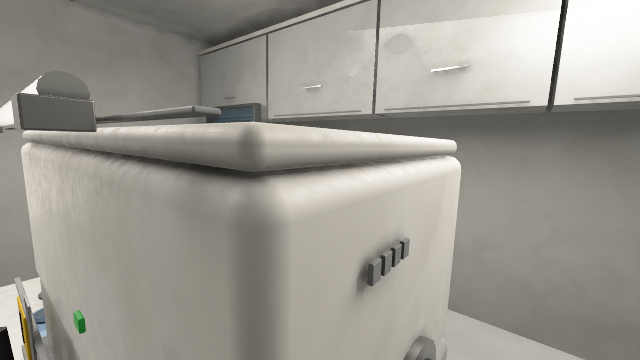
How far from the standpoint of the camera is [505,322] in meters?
2.490

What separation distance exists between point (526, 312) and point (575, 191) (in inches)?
44.35

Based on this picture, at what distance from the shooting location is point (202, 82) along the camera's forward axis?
4.032 metres

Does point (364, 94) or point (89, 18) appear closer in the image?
point (364, 94)

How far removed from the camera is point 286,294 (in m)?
0.242

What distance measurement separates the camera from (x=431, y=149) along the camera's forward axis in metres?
0.610

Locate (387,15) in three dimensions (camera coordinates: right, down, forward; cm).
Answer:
(55.7, -135.8, 223.0)

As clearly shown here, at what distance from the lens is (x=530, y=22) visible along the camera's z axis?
1683 millimetres

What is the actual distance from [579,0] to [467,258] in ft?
6.886

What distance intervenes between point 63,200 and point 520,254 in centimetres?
299.8

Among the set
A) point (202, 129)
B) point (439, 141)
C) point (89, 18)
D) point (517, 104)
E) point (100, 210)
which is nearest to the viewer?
point (202, 129)

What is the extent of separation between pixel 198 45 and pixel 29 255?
3338 millimetres

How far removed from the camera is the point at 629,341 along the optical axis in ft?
6.597

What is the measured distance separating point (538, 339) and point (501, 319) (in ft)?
0.928

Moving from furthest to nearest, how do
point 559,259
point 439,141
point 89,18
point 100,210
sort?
point 89,18 → point 559,259 → point 439,141 → point 100,210

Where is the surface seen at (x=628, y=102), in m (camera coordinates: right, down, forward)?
(1.701, -0.427, 1.490)

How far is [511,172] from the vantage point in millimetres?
2355

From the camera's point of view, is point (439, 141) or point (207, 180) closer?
point (207, 180)

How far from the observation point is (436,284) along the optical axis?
2.302ft

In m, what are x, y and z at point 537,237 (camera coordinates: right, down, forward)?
(1.841, 0.487, 2.287)

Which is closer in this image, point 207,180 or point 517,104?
point 207,180

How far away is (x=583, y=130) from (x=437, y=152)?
2.235 metres

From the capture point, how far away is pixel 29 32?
273.8 centimetres
